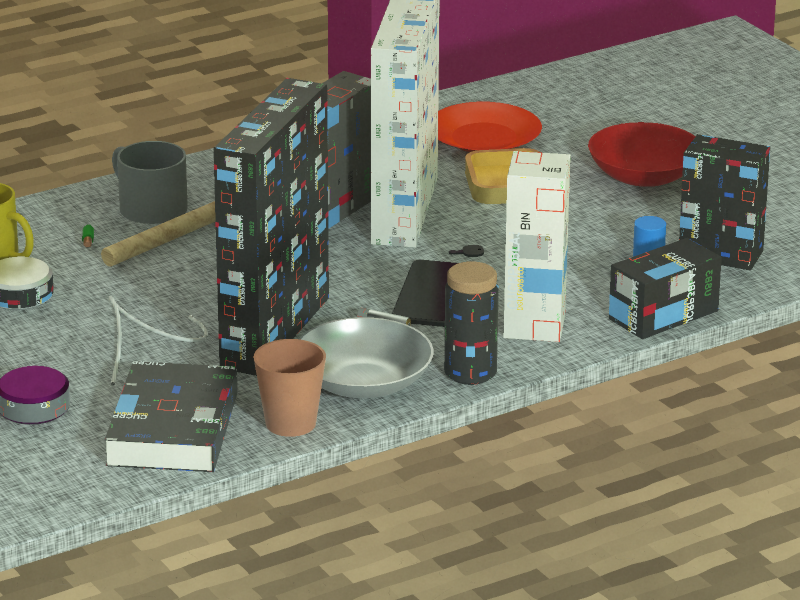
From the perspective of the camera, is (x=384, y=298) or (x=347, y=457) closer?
(x=347, y=457)

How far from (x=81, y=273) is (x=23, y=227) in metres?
0.100

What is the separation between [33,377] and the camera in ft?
11.874

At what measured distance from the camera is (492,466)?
4810 mm

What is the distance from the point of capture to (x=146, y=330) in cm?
379.2

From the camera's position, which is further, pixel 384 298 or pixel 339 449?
pixel 384 298

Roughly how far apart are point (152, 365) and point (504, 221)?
0.619m

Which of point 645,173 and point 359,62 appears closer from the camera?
point 645,173

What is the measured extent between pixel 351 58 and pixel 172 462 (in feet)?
5.206

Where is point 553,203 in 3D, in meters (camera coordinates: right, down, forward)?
(0.183, -0.115, 3.681)

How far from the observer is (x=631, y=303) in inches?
148.52

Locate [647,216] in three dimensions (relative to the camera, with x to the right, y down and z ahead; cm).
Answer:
(31.6, -10.6, 394.3)

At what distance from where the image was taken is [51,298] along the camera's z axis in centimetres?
386.4

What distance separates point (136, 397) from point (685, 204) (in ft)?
2.586

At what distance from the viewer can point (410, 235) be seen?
3980mm

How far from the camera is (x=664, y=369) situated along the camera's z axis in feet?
16.666

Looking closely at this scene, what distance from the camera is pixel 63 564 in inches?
179.64
